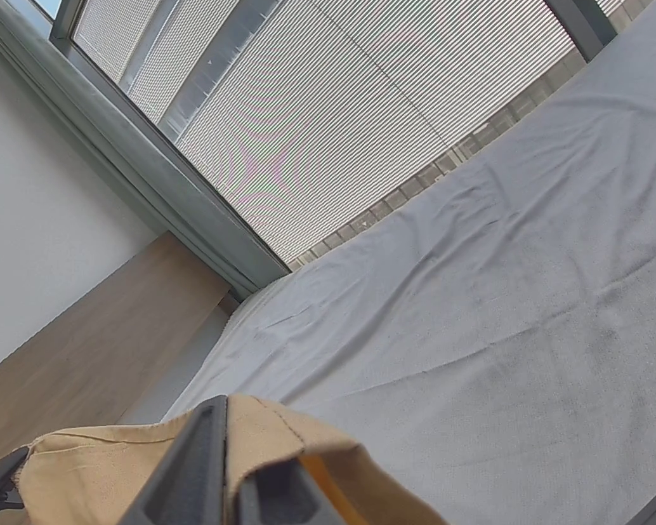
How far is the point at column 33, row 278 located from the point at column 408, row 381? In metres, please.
1.184 metres or so.

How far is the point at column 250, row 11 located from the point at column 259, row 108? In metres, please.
0.354 metres or so.

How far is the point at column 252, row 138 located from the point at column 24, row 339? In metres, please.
1.096 metres or so.

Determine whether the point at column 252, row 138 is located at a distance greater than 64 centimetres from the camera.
yes

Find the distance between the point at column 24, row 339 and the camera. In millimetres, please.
Its depth is about 742 millimetres.

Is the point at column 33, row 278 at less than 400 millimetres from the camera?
no

